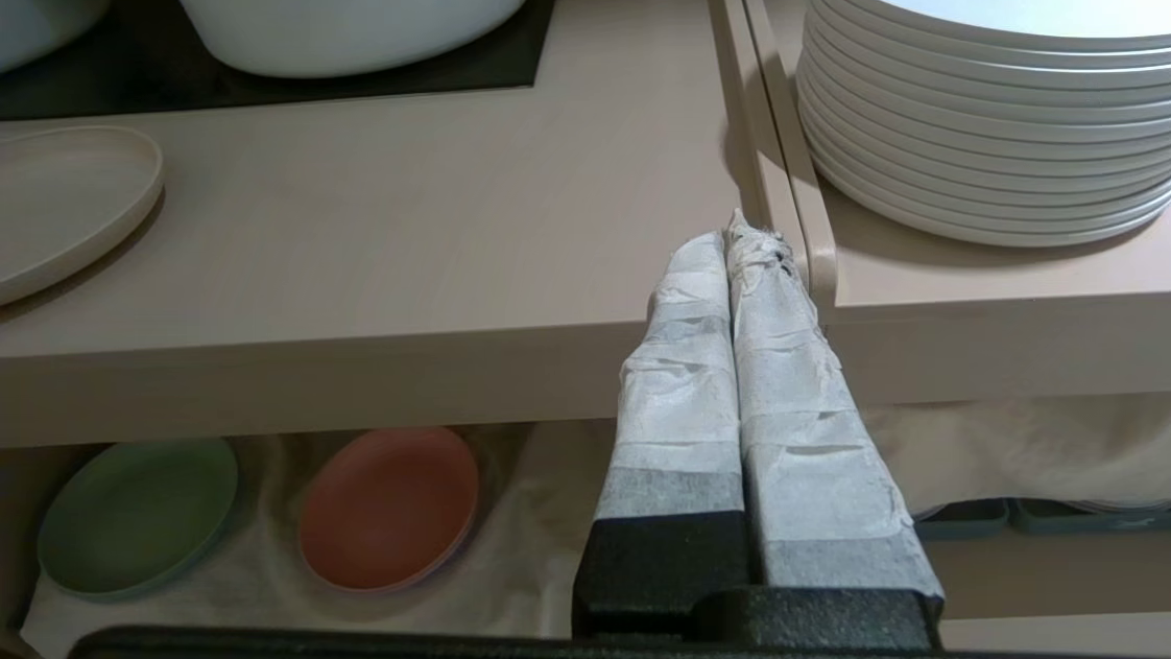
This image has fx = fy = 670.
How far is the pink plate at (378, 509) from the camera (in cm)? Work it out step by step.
True size ≈ 18.9 cm
Edge pixels: (304, 509), (475, 509)
Size in pixels = 475 - 304 = 171 px
Depth = focal length * true size / size in pixels = 670 * 18.9 / 171 = 74.1 cm
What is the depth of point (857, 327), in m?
0.358
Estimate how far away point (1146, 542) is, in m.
0.718
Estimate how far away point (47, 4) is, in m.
0.607
